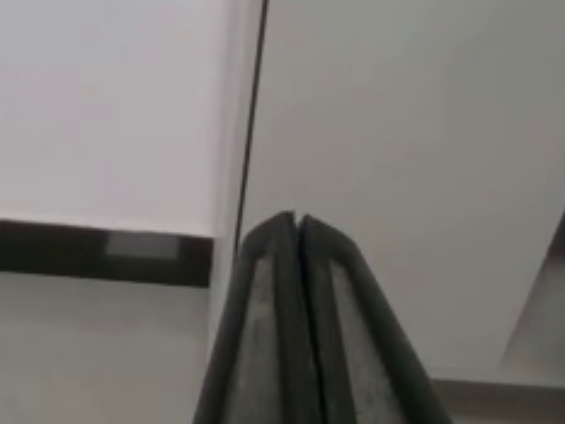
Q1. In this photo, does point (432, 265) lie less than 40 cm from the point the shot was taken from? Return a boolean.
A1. false

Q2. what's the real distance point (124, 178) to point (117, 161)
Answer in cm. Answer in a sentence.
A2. That's roughly 1.9 cm.

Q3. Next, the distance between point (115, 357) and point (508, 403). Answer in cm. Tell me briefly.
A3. 37.4 cm or so.

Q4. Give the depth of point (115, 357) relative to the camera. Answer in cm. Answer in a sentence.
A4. Point (115, 357) sits about 72.2 cm away.

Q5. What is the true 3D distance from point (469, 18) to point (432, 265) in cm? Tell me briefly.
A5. Just about 17.6 cm.

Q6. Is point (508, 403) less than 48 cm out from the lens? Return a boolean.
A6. false

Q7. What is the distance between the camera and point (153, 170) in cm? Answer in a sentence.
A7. The depth is 75.6 cm.

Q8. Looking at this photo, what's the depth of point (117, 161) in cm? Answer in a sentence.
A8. The camera is 74.7 cm from point (117, 161).

